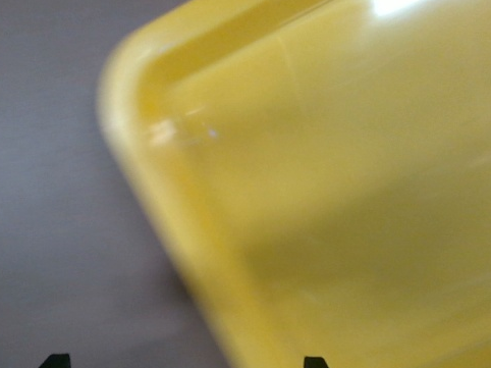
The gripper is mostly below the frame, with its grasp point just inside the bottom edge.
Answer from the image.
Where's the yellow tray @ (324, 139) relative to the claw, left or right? Right!
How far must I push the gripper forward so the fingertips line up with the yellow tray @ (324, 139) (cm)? Something like 5.7 centimeters.
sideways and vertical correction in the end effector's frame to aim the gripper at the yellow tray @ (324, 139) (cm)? You'd move 6.8 centimeters right and 9.8 centimeters up.
